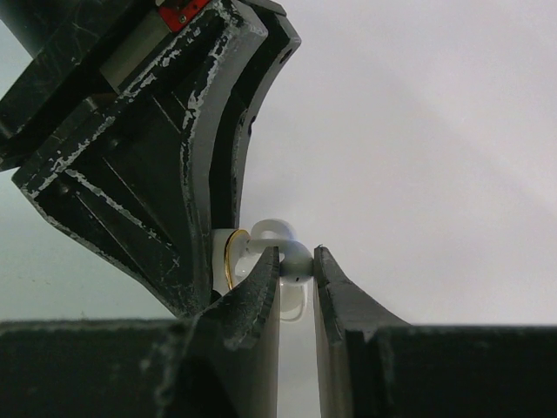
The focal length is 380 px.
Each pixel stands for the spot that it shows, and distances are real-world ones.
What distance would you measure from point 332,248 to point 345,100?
246 millimetres

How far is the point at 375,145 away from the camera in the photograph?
58.7 cm

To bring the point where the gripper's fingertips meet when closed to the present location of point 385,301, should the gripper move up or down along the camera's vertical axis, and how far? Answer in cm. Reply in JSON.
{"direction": "down", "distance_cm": 12.8}

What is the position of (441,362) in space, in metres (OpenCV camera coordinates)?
(0.014, 0.013, 0.031)

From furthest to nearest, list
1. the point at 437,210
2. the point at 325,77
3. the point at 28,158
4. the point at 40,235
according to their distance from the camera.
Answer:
the point at 325,77 → the point at 437,210 → the point at 40,235 → the point at 28,158

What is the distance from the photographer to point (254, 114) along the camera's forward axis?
16.4cm

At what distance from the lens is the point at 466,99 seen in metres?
0.528

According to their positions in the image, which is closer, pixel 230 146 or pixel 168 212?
pixel 168 212

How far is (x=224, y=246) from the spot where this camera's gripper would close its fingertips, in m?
0.031

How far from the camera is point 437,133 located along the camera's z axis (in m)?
0.546

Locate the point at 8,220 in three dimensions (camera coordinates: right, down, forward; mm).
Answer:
(-309, 13, 442)

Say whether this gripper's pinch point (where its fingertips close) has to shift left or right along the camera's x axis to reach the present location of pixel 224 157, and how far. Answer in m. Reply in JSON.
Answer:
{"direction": "left", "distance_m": 0.031}

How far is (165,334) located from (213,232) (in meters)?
0.131

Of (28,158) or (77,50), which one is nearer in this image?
(77,50)

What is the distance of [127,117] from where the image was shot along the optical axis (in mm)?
118

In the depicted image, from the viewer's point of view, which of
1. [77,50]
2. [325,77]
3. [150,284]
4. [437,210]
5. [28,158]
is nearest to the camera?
[77,50]

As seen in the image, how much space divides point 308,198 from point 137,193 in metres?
0.516

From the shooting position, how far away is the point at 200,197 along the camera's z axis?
13.5cm

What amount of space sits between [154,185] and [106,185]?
1.7 centimetres

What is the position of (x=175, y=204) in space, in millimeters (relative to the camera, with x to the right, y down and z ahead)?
(-36, -2, 135)

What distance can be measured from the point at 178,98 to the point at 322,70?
562mm

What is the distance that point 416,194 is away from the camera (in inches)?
21.99

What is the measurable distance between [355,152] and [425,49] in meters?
0.186

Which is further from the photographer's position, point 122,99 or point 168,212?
point 168,212

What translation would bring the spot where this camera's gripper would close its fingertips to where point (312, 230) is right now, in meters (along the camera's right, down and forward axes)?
(0.050, 0.019, 0.491)

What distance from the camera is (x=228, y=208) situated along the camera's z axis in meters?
0.169

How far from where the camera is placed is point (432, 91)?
0.549m
